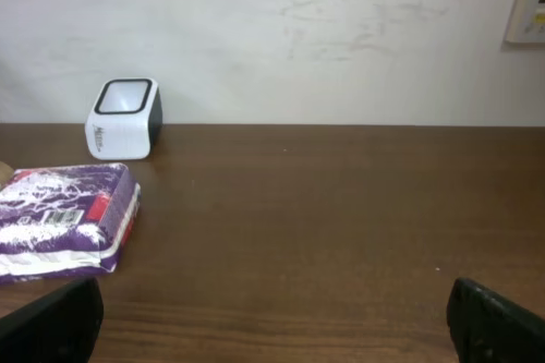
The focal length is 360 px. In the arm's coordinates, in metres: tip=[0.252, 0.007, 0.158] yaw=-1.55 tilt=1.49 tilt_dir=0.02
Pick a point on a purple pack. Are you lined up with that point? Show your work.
Purple pack: at (49, 231)
Going straight down, the gripper lands: below the image
Offset right in the image ≈ -0.193 m
Offset up in the image ≈ 0.167 m
Image right, in the arm's axes = (cos(yaw), sin(yaw)) = (cos(-1.55), sin(-1.55)) = (0.021, -1.000)
Image up, in the arm's axes = (-sin(yaw), cos(yaw)) = (1.000, 0.021)
Move = offset right * image right + offset up * image up = -0.193 * (0.021, -1.000) + 0.167 * (1.000, 0.021) = (0.163, 0.197) m
Goal = tip + move = (0.252, 0.007) + (0.163, 0.197) = (0.415, 0.204) m
Length of the move = sqrt(0.163^2 + 0.197^2) = 0.256 m
Lined up (within 0.02 m)? 0.256 >= 0.02, so no
